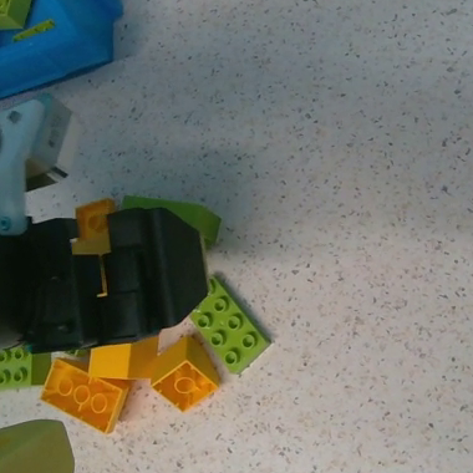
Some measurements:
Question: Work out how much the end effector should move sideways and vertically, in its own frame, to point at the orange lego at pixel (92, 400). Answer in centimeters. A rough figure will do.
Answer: left 15, down 16

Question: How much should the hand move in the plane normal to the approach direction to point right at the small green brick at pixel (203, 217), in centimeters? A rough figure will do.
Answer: left 7, down 5

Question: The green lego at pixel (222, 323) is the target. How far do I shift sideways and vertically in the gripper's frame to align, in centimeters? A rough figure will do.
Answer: left 6, down 10

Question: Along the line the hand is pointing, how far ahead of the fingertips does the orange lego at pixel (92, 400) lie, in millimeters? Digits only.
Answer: 188

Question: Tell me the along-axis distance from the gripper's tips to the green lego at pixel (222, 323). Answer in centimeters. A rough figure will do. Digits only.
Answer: 20

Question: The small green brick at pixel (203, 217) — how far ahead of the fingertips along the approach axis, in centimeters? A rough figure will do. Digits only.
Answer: 25

